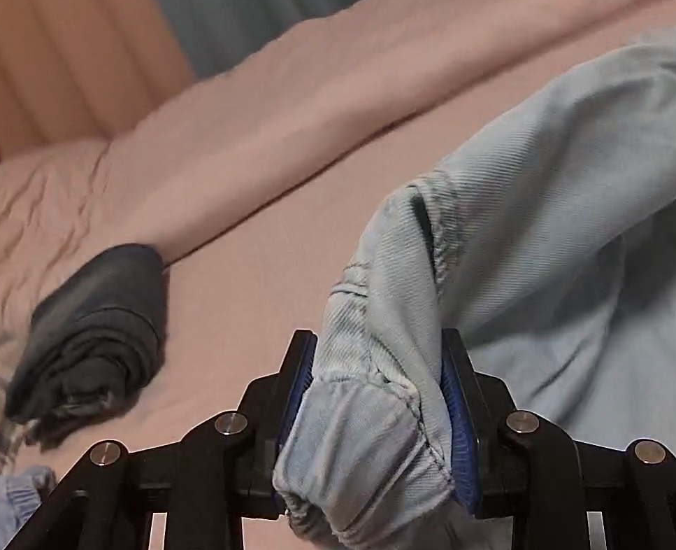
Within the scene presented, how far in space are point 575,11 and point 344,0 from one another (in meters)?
0.788

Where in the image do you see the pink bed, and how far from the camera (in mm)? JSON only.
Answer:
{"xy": [256, 255], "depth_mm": 454}

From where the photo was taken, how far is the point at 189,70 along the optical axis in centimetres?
113.0

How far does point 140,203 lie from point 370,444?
1.855 ft

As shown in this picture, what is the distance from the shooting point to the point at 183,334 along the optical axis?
0.410m

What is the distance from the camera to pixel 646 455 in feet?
0.201

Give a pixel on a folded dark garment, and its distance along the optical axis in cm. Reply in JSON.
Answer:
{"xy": [95, 325], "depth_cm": 35.0}

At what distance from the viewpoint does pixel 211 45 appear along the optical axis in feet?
3.536

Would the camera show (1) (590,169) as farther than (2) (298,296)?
No

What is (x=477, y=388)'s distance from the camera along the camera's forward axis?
90 mm

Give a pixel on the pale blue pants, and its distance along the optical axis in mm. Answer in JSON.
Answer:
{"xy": [579, 185], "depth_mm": 124}

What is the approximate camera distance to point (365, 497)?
0.084m

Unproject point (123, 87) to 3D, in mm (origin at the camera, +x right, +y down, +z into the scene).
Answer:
(-666, -539, 1108)

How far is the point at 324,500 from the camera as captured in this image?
8.1 cm

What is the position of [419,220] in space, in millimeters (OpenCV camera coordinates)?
(21, -14, 109)

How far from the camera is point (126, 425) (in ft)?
1.128

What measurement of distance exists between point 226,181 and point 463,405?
1.580 feet

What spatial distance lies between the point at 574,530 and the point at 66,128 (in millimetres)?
1498

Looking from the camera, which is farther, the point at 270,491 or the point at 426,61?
the point at 426,61

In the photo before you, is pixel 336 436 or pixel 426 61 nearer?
pixel 336 436
